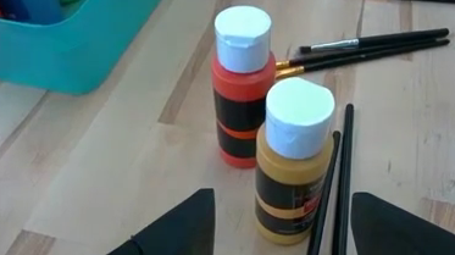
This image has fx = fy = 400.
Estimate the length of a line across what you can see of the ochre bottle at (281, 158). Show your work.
Real size: about 3.2 cm
Opposite edges: (256, 152), (325, 170)
Size in pixels = sqrt((325 - 256)^2 + (170 - 152)^2) = 71 px
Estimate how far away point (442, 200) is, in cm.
23.4
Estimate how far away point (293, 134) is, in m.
0.157
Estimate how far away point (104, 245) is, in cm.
22.6
